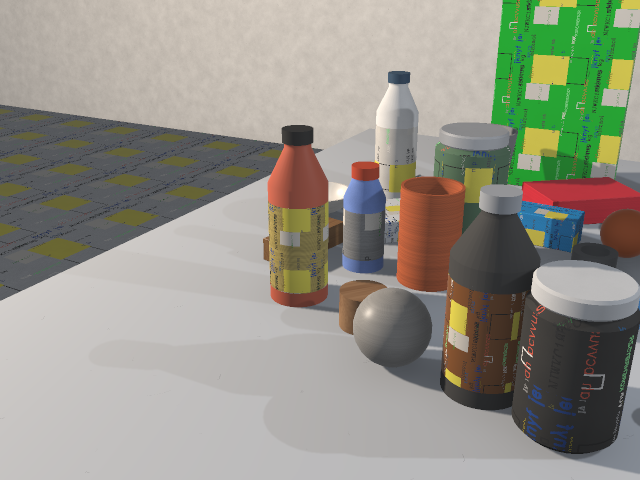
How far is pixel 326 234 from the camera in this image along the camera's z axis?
0.689m

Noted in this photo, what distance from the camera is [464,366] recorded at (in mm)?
534

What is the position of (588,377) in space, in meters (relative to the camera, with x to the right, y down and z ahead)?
(0.177, 0.091, 0.463)

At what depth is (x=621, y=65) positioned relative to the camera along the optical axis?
37.41 inches

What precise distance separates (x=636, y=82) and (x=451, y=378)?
274.7 centimetres

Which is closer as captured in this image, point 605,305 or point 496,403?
point 605,305

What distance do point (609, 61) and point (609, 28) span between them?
4.3 centimetres

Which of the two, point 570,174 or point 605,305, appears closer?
point 605,305

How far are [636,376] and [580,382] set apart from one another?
15.2 cm

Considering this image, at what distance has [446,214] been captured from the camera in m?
0.700

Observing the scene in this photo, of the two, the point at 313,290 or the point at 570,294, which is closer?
the point at 570,294

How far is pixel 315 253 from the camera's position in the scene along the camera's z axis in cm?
68.2

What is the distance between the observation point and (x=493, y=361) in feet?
1.719

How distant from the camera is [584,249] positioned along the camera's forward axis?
0.800 metres

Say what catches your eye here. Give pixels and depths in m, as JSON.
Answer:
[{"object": "bottle", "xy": [396, 135], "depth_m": 0.959}, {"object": "mug", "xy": [428, 231], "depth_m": 0.706}]

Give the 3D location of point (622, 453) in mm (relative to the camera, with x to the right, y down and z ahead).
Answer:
(213, 150, 494)

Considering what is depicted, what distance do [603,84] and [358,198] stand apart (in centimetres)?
44.9

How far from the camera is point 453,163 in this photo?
29.24 inches
